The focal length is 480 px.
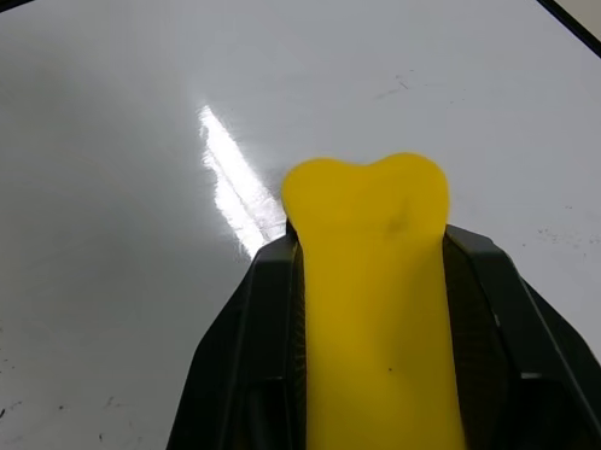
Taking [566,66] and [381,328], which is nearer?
[381,328]

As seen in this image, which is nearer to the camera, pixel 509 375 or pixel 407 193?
pixel 509 375

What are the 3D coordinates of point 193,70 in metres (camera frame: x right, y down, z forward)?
(-0.030, -0.043, 0.132)

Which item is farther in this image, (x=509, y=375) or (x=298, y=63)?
(x=298, y=63)

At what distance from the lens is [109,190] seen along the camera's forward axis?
0.393 ft

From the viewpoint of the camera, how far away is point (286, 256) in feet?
0.27

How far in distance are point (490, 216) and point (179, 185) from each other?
0.08 meters

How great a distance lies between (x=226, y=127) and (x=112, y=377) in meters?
0.07

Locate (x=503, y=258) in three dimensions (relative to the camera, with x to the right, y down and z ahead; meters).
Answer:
(0.033, 0.005, 0.076)

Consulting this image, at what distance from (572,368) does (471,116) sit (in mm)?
80

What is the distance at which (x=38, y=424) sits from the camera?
0.324ft

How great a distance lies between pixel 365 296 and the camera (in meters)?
0.09

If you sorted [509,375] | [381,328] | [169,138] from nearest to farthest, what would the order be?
[509,375] → [381,328] → [169,138]

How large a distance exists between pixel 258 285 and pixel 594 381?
0.158 ft

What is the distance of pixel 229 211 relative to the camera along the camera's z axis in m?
0.12

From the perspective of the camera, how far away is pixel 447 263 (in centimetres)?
8.8

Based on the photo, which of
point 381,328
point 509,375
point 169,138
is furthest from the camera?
point 169,138

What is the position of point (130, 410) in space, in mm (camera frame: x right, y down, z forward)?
(-34, 37, 98)

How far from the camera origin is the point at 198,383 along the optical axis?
64mm

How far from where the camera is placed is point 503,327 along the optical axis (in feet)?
0.21

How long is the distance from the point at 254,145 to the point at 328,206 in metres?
0.04

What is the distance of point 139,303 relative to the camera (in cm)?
10.7
